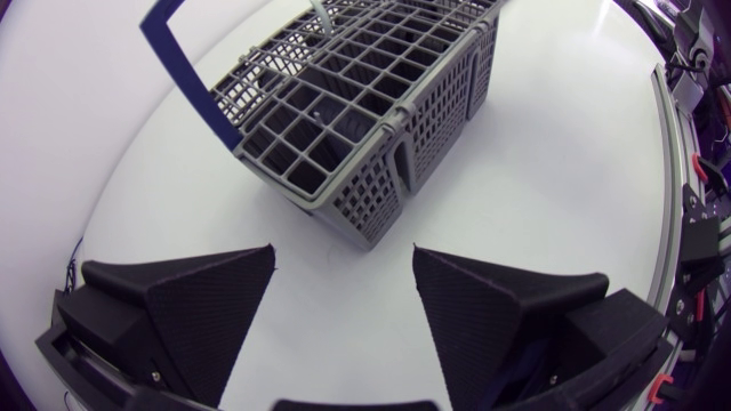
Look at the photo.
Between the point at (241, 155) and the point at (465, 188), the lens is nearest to the point at (241, 155).
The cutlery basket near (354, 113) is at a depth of 125 mm.
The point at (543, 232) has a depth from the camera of 176 mm.
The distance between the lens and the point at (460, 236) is 197 mm.
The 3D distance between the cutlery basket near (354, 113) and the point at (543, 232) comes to 185 mm.
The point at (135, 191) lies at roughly 350 mm from the camera.
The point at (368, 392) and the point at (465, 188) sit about 191 mm from each other.
